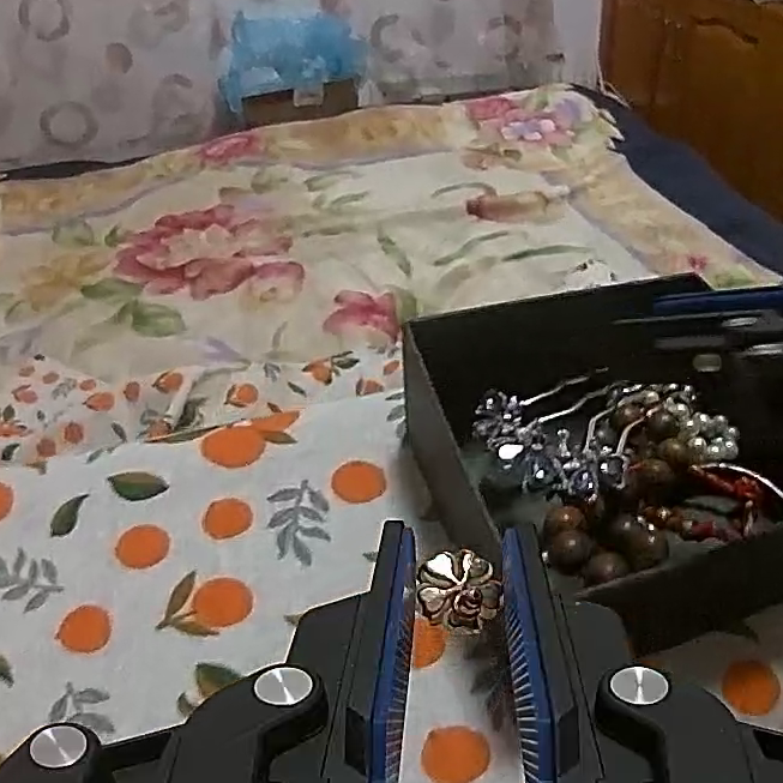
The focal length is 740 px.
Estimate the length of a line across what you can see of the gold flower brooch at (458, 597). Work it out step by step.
Real size ≈ 1.5 cm
Edges: (458, 550), (458, 630)
Apparent size = 630 − 550 = 80 px
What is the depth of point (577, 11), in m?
2.09
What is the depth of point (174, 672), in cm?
21.4
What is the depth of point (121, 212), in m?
1.10
